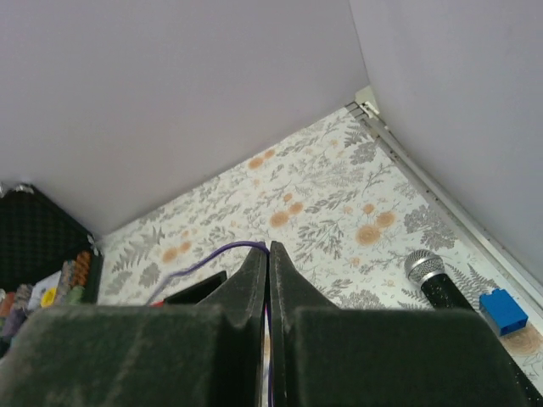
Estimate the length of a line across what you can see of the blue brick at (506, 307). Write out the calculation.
True span ≈ 3.5 cm
Opposite edges: (491, 319), (515, 301)
Apparent span = sqrt((515 - 491)^2 + (319 - 301)^2) = 30 px
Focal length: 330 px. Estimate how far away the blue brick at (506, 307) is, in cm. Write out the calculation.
Depth = focal length * true span / apparent span = 330 * 3.5 / 30 = 38.5 cm
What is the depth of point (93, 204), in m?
0.815
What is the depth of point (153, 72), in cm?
65.0
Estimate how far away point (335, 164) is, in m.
0.691
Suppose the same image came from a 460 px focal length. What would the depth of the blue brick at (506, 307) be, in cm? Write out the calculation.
Depth = focal length * true span / apparent span = 460 * 3.5 / 30 = 53.7 cm
